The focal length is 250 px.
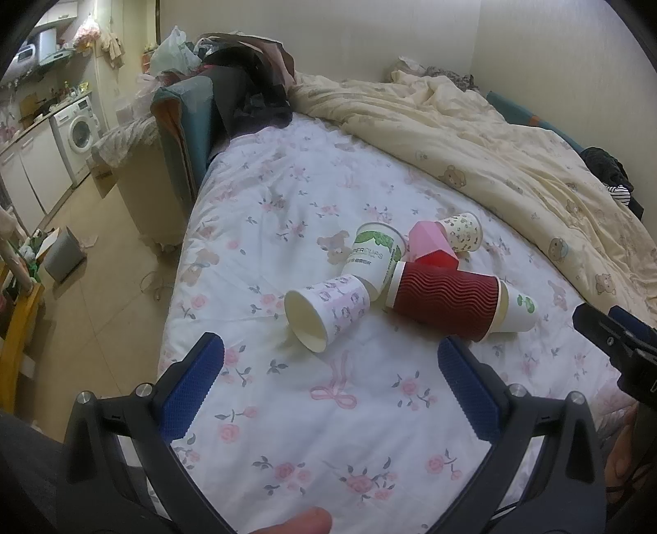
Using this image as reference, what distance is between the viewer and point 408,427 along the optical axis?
210 millimetres

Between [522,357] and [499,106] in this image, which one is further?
[499,106]

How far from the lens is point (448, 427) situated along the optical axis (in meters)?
0.21

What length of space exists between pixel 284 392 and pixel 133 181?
0.79 metres

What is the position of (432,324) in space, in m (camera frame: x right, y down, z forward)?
(0.123, 0.073, 0.281)

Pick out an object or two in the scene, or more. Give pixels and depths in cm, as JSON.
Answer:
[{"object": "floral white bedsheet", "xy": [349, 431], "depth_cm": 20.4}, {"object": "small spotted cream cup", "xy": [461, 231], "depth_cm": 35.5}]

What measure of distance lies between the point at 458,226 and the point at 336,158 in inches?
12.92

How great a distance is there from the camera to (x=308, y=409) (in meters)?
0.21

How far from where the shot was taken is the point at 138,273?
847 millimetres

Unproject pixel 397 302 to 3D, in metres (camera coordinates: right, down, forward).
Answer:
(0.078, 0.045, 0.282)

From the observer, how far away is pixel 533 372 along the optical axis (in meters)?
0.24

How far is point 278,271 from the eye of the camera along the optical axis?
1.087 feet

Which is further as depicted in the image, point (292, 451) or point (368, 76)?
point (368, 76)

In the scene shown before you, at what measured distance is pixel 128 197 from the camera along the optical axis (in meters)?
0.65

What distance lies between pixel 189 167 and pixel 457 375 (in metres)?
0.53

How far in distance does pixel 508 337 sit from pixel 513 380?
0.226 ft

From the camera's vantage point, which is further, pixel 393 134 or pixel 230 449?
pixel 393 134

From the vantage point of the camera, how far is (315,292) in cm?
24.0
